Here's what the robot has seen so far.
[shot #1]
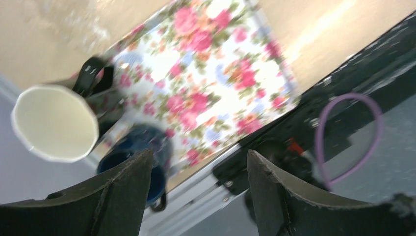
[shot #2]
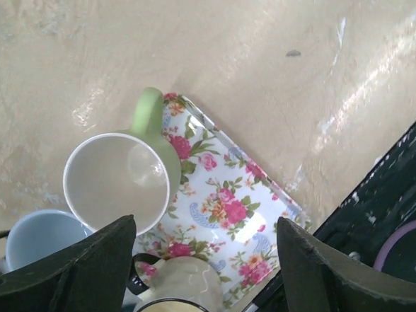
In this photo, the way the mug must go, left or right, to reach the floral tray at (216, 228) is right.
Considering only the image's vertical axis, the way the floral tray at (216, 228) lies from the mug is down.
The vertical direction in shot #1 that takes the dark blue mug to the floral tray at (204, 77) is up.
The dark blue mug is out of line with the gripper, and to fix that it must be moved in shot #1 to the right.
